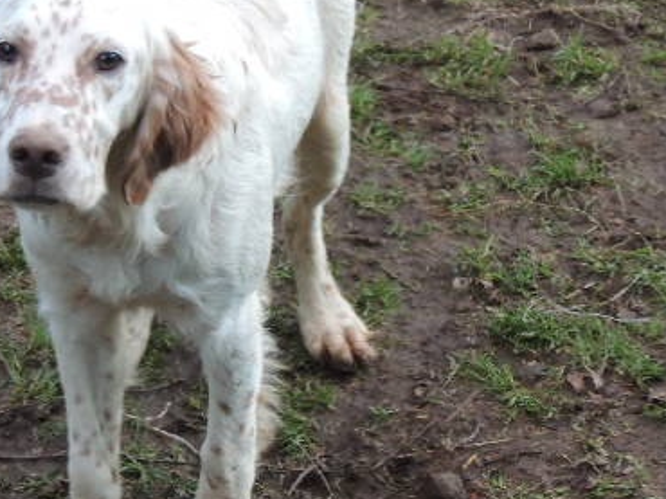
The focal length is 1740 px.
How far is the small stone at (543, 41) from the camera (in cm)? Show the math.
Opposite edges: (524, 47), (559, 36)
Physical size ≈ 11.6 cm
Size in the image = √((559 - 524)² + (47 - 36)²) = 37 px
Distance = focal length · physical size / size in the image = 1740 · 11.6 / 37 = 545.5 cm
